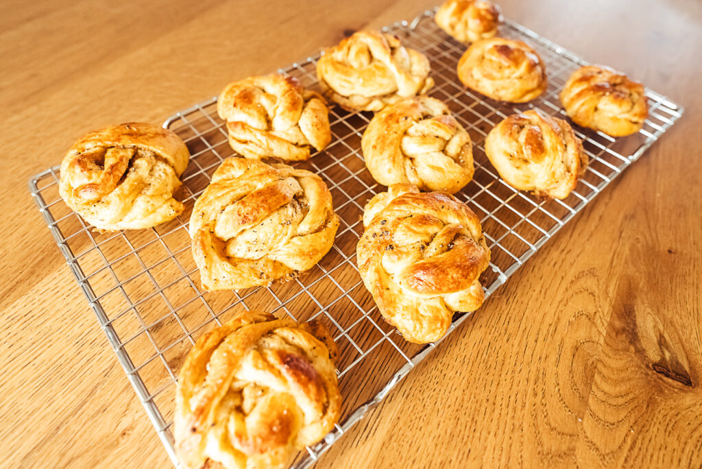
the golden brown bun located at (421, 260) z-depth:
29.5 cm
point (627, 378) depth value:
30.4 cm
point (299, 256) depth (from camera):
31.1 cm
